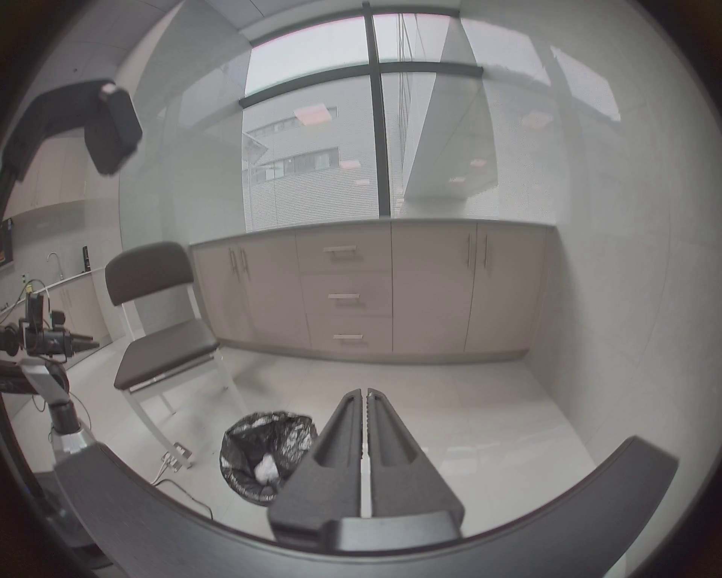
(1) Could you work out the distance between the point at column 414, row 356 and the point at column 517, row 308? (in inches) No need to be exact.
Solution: Around 23in
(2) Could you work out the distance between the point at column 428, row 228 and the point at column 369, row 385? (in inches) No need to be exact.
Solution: Around 31in
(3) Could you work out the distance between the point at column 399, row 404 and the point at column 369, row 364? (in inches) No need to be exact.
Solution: Around 13in
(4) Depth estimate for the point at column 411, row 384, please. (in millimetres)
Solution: Around 911mm
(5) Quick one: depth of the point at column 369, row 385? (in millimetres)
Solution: Around 930mm
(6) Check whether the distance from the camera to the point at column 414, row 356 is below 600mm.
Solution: No
